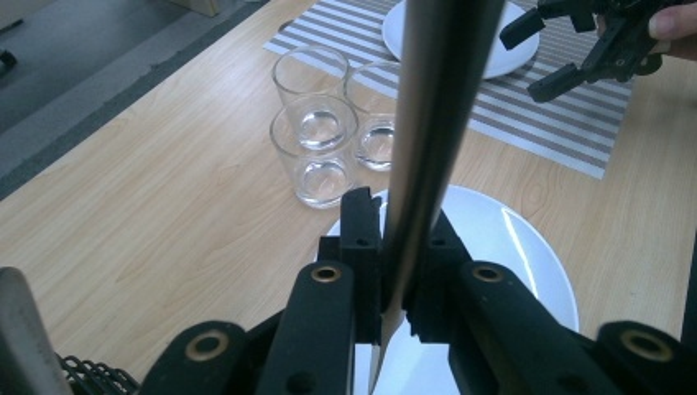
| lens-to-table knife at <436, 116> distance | 4.6 cm |
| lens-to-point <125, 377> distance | 24.9 cm |
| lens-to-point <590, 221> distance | 32.5 cm |
